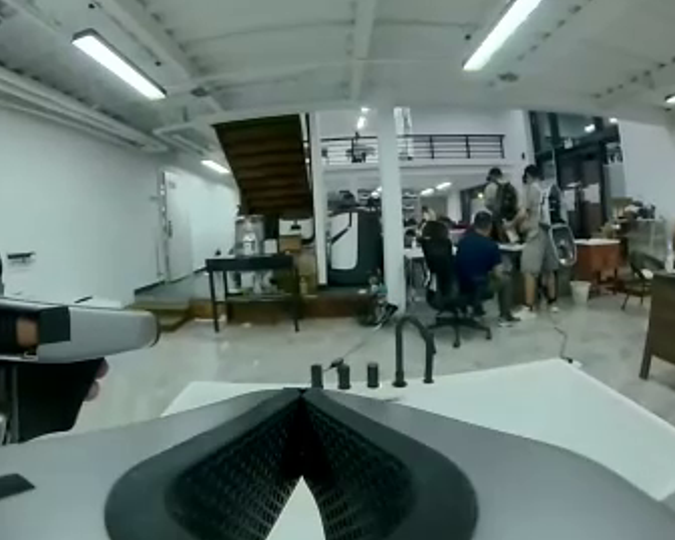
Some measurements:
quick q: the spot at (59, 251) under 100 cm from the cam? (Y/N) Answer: N
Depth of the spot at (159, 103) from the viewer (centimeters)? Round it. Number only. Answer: 304
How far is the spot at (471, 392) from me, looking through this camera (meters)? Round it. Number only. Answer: 0.99
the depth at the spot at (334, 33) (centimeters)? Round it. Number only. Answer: 222
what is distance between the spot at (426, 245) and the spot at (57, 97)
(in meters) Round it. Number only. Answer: 3.77
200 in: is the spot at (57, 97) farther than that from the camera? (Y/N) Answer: N
